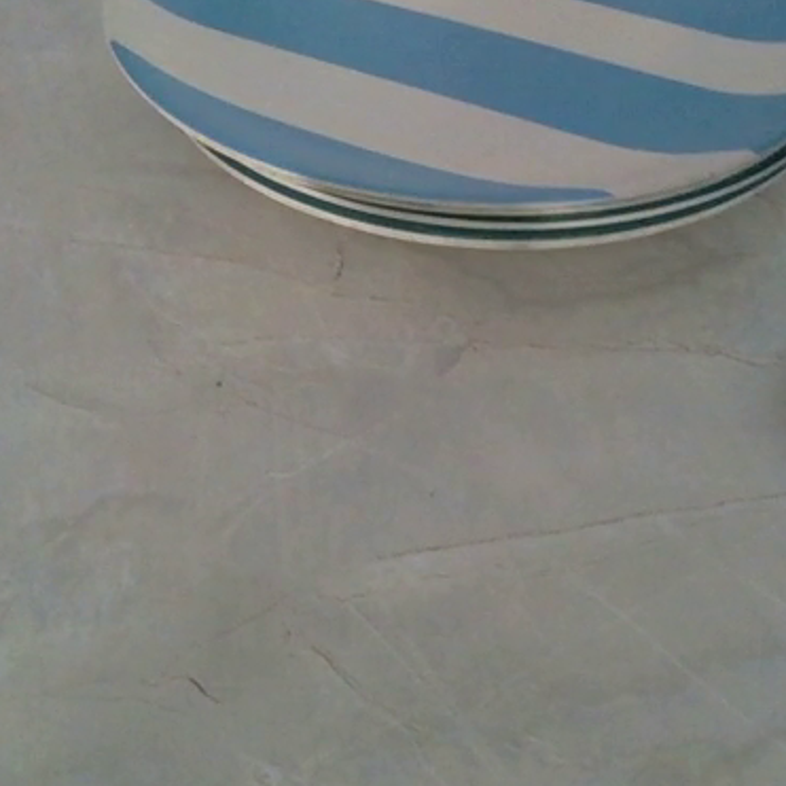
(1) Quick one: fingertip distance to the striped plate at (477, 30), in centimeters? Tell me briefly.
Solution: Measured from the fingertips, the striped plate at (477, 30) is 18.1 cm away.
